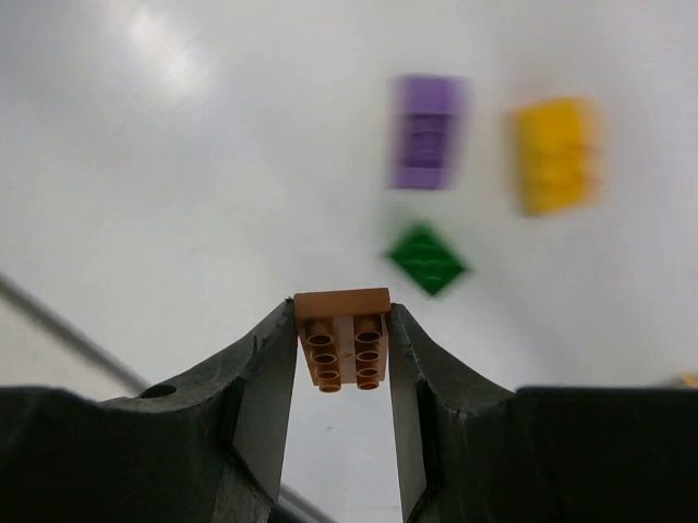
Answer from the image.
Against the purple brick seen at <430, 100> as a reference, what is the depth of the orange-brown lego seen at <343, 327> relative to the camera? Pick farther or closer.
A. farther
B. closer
B. closer
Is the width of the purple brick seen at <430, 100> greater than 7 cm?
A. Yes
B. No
B. No
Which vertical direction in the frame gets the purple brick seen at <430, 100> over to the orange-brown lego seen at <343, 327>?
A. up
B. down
B. down
